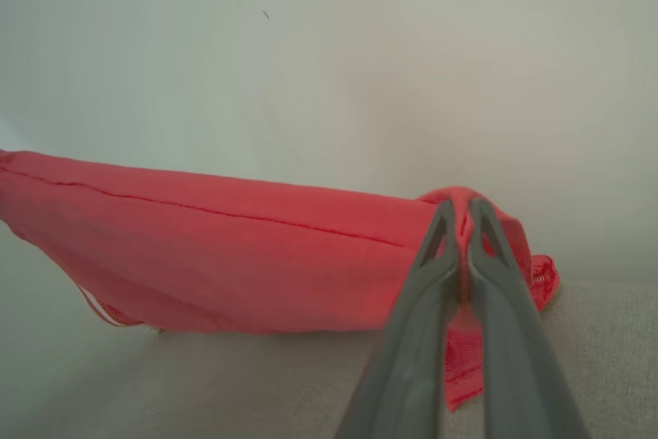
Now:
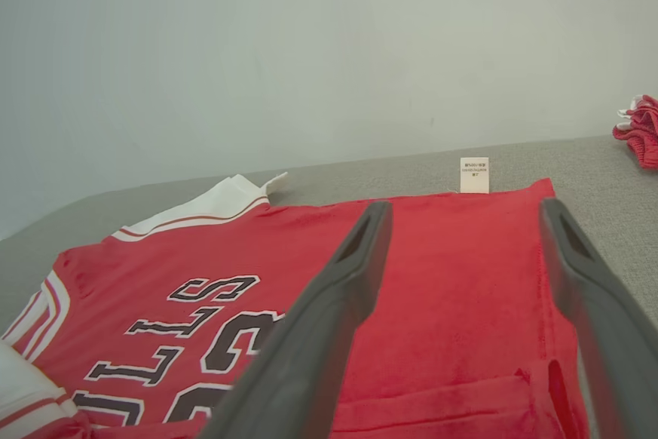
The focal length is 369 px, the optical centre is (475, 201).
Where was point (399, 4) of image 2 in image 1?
[460, 69]
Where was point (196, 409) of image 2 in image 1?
out of view
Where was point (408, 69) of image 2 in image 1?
[479, 157]
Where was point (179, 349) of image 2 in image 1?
out of view
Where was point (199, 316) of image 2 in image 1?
out of view
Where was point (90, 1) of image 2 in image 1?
[145, 80]
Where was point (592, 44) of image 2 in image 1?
out of view
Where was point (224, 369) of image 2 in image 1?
out of view
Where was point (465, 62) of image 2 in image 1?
[565, 150]
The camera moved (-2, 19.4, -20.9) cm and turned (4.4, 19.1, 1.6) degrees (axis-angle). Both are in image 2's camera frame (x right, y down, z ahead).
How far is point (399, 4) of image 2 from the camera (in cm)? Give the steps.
In image 1: (460, 69)
Lens distortion: small
Without the rotation = (460, 69) rotated by (-4.4, -19.1, -1.6) degrees = (329, 94)
Shift in y = 94 - 4 = 90 px
Pixels from centre = 94 - 201 = -107 px
Depth = (focal length · move down - pixels from centre · move ahead) / shift = (369 · 19.4 - (-107) · (-20.9)) / 90 = (7158.6 - 2236.3) / 90 = 4922.3 / 90 = 54.7 cm
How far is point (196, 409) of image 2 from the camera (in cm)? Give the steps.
In image 1: out of view, so can't triangulate
Depth ≈ 19.5 cm
